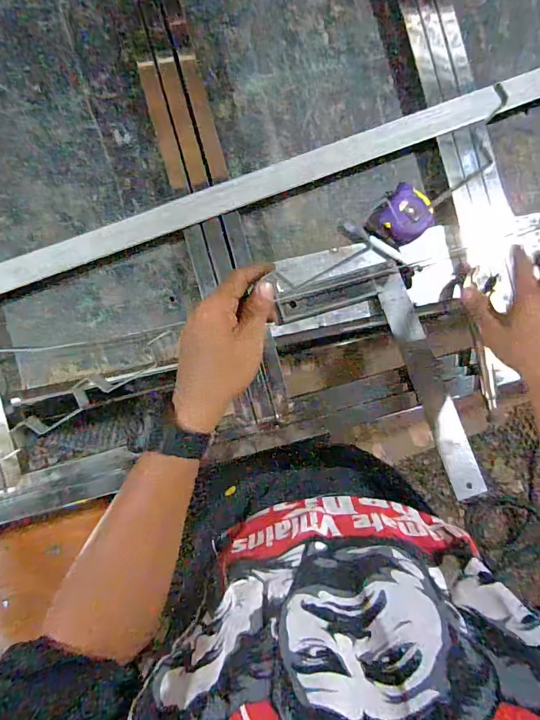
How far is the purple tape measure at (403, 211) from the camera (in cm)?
63.2
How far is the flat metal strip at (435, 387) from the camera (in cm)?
60.5
